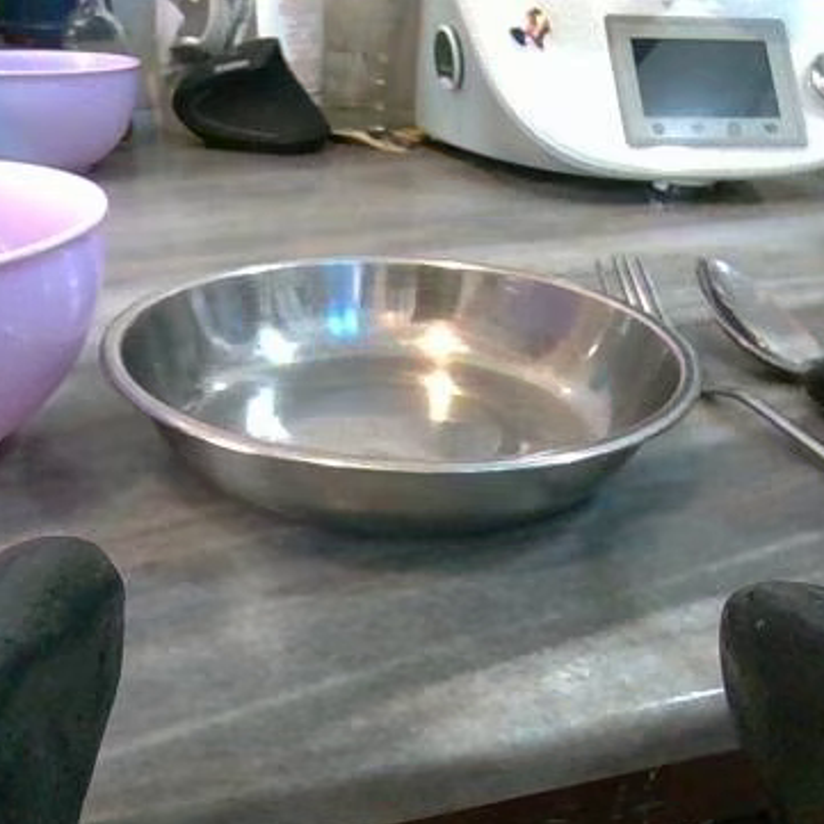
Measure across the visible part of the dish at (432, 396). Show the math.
Physical size ≈ 14.0 cm
Endpoints: (111, 378), (685, 411)
Apparent size = sqrt((685 - 111)^2 + (411 - 378)^2) = 575 px
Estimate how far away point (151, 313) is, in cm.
26.3
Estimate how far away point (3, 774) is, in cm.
6.8
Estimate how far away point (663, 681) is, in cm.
18.3
